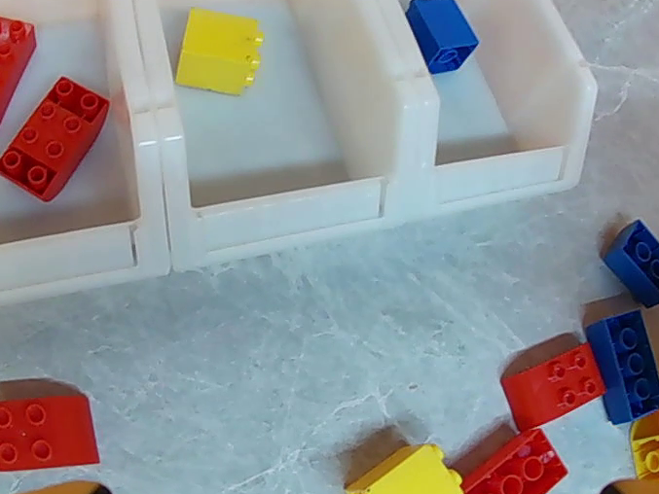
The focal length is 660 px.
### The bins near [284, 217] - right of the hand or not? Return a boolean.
False

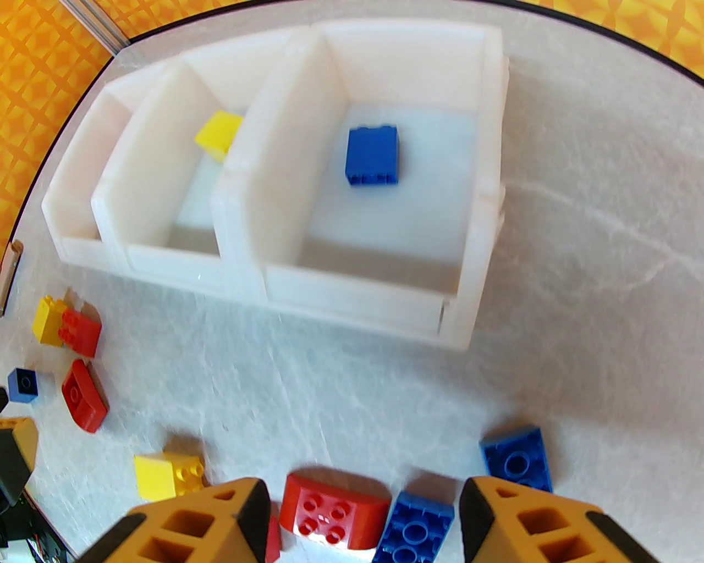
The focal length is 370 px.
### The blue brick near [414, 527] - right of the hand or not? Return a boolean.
True

